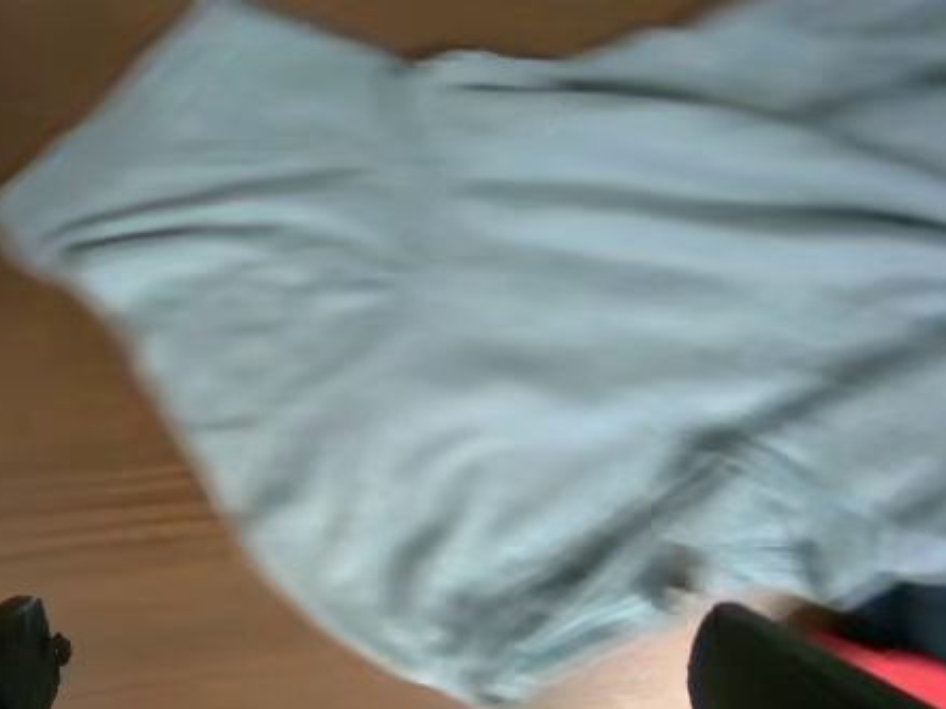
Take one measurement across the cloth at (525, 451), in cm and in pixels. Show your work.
True size: about 30.3 cm
Edge pixels: (522, 60), (527, 694)
Size in pixels = sqrt((527 - 522)^2 + (694 - 60)^2) = 634 px
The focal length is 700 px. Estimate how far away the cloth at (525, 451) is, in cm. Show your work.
Depth = focal length * true size / size in pixels = 700 * 30.3 / 634 = 33.5 cm
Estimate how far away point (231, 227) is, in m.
0.331
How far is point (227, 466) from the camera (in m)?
0.328
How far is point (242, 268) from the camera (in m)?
0.330
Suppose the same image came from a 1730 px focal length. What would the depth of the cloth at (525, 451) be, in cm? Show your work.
Depth = focal length * true size / size in pixels = 1730 * 30.3 / 634 = 82.7 cm
